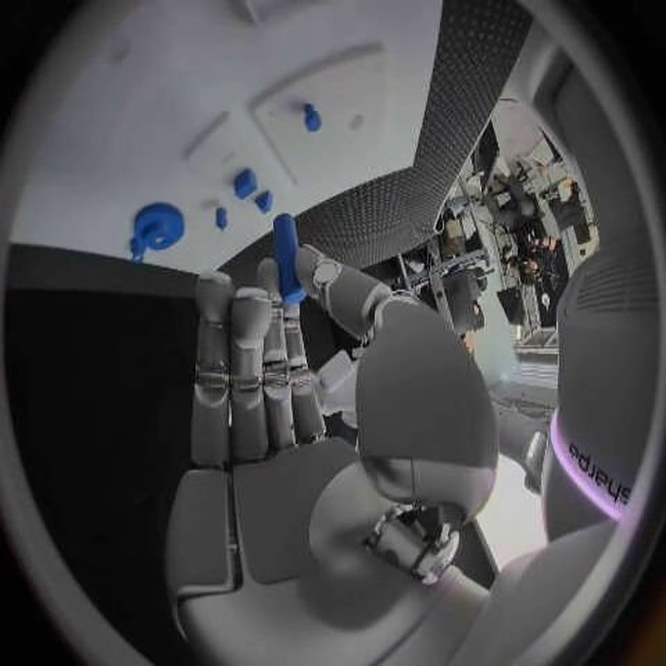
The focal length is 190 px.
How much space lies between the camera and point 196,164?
0.388ft

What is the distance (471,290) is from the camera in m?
1.094

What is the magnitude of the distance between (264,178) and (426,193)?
306 millimetres

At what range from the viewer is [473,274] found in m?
1.110

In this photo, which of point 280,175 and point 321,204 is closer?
point 280,175

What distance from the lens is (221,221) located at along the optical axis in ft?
0.570

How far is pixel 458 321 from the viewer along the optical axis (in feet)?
3.582

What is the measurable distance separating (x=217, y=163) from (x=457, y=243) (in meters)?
1.592

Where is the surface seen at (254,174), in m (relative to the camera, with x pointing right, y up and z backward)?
(-0.077, 0.133, -0.159)

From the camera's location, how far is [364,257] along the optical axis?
569mm

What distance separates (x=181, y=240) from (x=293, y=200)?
0.164 metres

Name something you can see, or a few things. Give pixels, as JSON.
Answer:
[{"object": "blue peg", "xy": [286, 258]}]

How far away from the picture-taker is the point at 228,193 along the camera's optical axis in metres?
0.169

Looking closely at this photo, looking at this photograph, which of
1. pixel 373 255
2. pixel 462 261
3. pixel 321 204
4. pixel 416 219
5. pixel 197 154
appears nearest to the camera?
pixel 197 154

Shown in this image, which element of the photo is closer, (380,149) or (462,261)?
(380,149)

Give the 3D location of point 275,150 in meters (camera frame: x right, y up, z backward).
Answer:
(-0.051, 0.141, -0.143)

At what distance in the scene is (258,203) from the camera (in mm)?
188

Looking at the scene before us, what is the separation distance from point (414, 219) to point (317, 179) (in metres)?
0.305
